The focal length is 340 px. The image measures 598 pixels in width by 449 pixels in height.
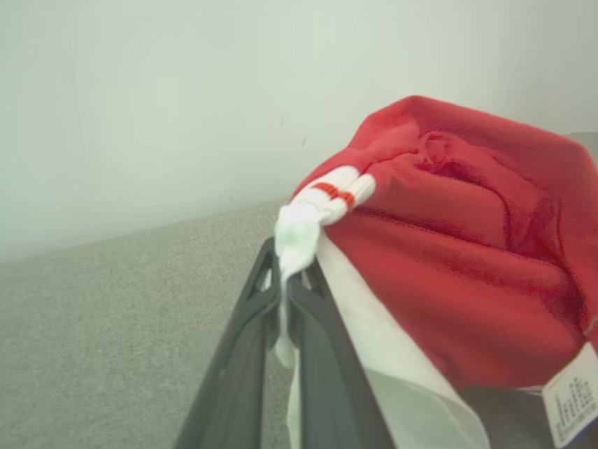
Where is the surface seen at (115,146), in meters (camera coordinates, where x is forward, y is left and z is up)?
(0.399, 0.221, 0.095)

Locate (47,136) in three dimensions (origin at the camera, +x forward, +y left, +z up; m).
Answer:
(0.365, 0.284, 0.100)

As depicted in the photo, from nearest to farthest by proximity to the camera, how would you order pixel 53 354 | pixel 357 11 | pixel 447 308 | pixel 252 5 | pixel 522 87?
pixel 447 308 < pixel 53 354 < pixel 252 5 < pixel 357 11 < pixel 522 87

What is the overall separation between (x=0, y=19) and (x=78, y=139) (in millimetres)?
129

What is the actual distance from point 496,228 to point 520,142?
37mm

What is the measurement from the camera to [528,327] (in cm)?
13.7

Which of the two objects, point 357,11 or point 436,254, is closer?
point 436,254

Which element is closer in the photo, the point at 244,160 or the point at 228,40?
the point at 228,40

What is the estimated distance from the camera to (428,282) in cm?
14.0

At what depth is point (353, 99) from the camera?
48.8 cm

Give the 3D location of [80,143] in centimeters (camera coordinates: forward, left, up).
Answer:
(38.2, 25.6, 9.5)

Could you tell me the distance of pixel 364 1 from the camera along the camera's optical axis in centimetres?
43.0

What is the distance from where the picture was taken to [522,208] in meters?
0.148

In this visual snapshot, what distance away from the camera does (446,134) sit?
152mm

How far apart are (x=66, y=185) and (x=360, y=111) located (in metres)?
0.407

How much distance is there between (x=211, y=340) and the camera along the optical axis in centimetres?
20.7

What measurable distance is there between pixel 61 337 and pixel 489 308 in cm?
24.9

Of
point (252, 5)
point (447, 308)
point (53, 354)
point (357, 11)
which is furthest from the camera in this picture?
point (357, 11)

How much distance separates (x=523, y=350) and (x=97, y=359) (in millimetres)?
225

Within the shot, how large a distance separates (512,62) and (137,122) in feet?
1.911

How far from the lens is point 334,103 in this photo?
48.1 cm

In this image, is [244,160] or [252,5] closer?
[252,5]

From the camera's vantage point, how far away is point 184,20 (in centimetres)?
36.7
